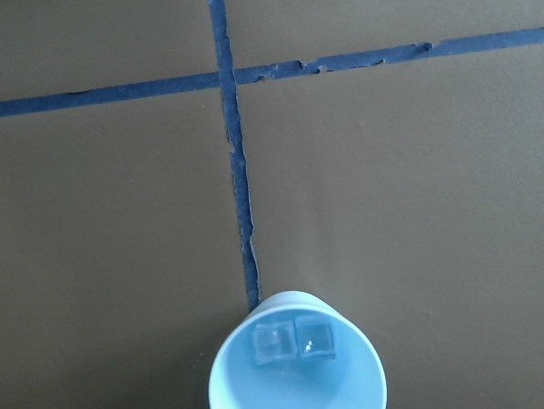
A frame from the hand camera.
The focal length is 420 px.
Camera distance of the point at (429, 82), in centimetres? Number only. 26.3
Please determine whether the point at (228, 404) is closer to the camera than the point at (427, 80). True or false? true
Compute the depth of the point at (263, 36) in camera coordinates. (Unit: centimetres) Number only. 26.6
depth of the point at (501, 87)
(Unit: centimetres) Number only. 26.1
Along the viewing direction, how far away is the point at (24, 373), in centimetres? Number only. 27.1
What's the depth of the point at (63, 259) in this frame, in centimetres? Number only. 27.0
Straight-line distance, the point at (263, 36) to the point at (63, 259), in centimetres? Number only. 19.1
